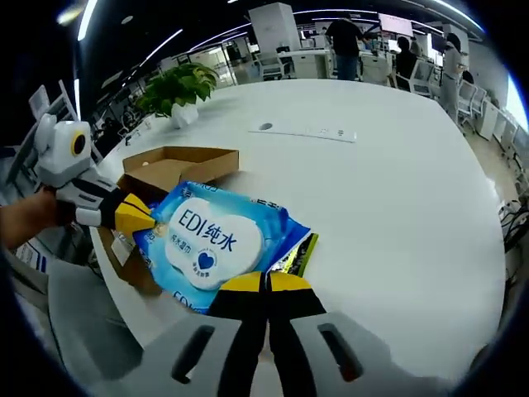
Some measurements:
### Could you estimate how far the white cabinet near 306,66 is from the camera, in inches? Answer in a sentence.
In camera coordinates, the white cabinet near 306,66 has a depth of 90.7 inches.

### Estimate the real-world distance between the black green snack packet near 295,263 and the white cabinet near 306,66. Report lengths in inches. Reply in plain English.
Straight-line distance, the black green snack packet near 295,263 to the white cabinet near 306,66: 124.6 inches.

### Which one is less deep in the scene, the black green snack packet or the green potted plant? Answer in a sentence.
Between the black green snack packet and the green potted plant, the one that comes first in depth is the black green snack packet.

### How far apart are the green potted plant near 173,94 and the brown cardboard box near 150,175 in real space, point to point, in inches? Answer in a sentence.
The green potted plant near 173,94 and the brown cardboard box near 150,175 are 17.4 inches apart.

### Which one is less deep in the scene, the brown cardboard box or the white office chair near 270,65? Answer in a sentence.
Weighing the brown cardboard box against the white office chair near 270,65 for camera distance, the nearer is the brown cardboard box.

